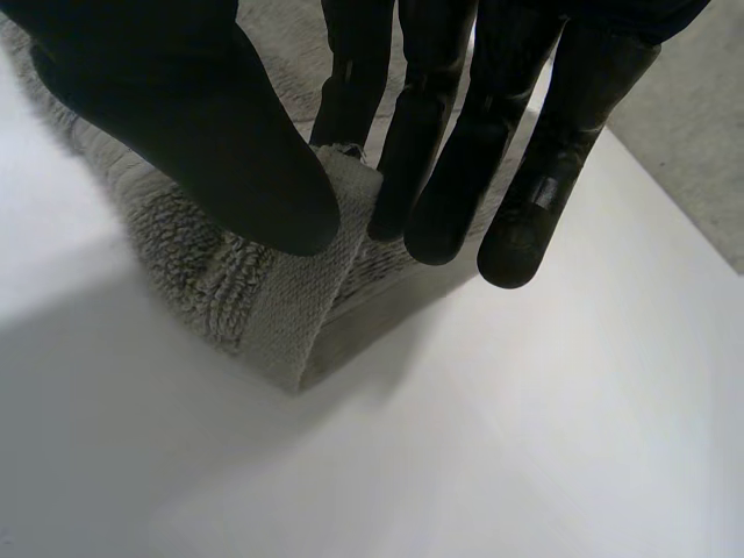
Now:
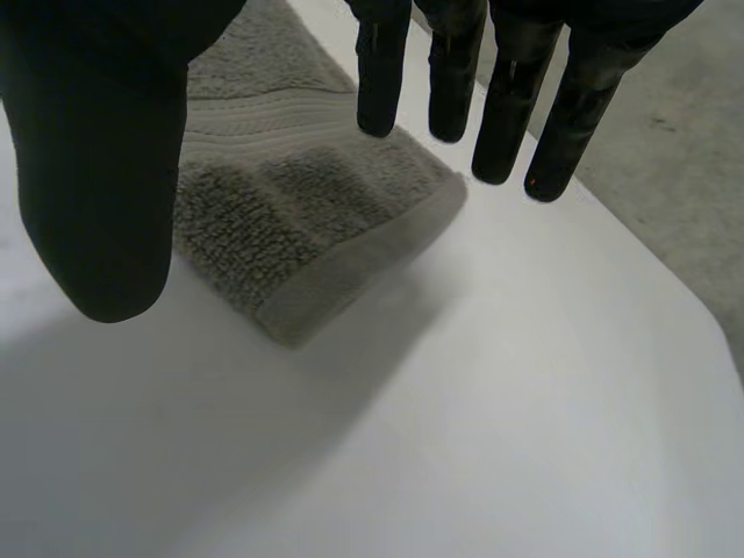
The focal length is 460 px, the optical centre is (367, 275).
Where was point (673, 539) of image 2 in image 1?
[711, 532]
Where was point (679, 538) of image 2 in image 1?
[717, 532]
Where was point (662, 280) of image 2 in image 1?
[729, 285]
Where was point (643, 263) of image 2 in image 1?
[711, 266]
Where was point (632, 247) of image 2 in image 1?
[701, 248]
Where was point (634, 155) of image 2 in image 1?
[715, 153]
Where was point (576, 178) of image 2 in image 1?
[648, 173]
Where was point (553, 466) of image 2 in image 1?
[604, 452]
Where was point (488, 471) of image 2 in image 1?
[546, 448]
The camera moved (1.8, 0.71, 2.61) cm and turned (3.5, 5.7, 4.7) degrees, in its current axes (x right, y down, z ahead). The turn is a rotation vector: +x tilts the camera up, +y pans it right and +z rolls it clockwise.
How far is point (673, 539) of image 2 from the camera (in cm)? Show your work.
Same point in image 1: (711, 532)
Lens distortion: small
Corrected for the turn = (711, 532) rotated by (-3.5, -5.7, -4.7) degrees = (674, 524)
Shift in y = 524 - 539 = -15 px
Pixels from centre = 524 - 275 = 249 px
Depth = (focal length × move down - pixels from centre × move ahead) / shift = (460 × 0.71 - 249 × 2.61) / (-15) = (326.6 - 649.89) / (-15) = -323.29 / (-15) = 21.6 cm
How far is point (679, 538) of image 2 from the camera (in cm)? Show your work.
Same point in image 1: (717, 532)
Lens distortion: small
Corrected for the turn = (717, 532) rotated by (-3.5, -5.7, -4.7) degrees = (679, 523)
Shift in y = 523 - 538 = -15 px
Pixels from centre = 523 - 275 = 248 px
Depth = (focal length × move down - pixels from centre × move ahead) / shift = (460 × 0.71 - 248 × 2.61) / (-15) = (326.6 - 647.28) / (-15) = -320.68 / (-15) = 21.4 cm
